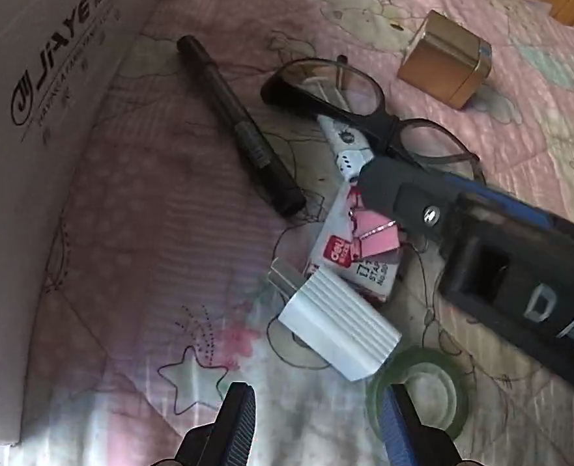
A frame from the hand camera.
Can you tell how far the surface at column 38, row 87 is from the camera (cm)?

11.4 centimetres

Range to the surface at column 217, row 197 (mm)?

186 millimetres

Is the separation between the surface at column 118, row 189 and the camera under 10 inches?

yes

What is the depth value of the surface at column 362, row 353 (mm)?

140 millimetres

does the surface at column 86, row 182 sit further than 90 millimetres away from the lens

yes

